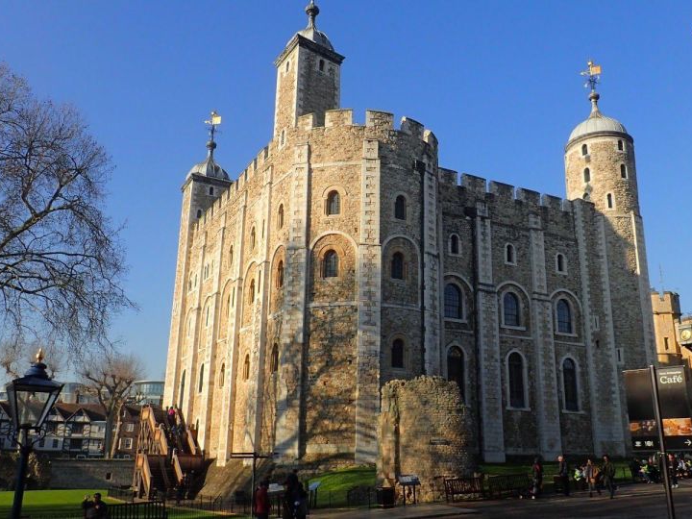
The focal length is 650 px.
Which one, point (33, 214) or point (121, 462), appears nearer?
point (33, 214)

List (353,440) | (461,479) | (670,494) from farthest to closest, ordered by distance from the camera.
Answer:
(353,440)
(461,479)
(670,494)

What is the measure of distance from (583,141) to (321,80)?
16.3m

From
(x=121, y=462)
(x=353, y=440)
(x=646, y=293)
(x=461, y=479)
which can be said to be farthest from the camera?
(x=121, y=462)

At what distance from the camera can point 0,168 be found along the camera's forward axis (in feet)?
48.5

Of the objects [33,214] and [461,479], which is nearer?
[33,214]

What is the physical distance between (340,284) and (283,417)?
5.45 m

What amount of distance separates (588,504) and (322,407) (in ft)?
32.7

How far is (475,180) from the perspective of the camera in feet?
107

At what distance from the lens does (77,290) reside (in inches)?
602

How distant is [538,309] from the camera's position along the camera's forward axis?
31.9m

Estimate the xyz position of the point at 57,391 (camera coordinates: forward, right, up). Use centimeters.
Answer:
(887, -382, -175)

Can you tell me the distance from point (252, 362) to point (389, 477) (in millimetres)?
9605

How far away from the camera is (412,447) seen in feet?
64.7

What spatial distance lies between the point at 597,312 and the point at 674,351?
19.6 meters

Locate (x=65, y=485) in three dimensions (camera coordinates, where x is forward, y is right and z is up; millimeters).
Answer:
(44529, -18644, -15086)

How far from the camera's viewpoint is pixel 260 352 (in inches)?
1056

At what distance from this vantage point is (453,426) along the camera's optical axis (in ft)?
65.2

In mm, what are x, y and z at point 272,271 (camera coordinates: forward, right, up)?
(27837, -3093, -504)

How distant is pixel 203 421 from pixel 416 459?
1634 cm

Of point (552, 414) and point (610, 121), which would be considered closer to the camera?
point (552, 414)

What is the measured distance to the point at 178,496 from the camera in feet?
90.3

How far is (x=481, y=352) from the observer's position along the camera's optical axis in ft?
95.7
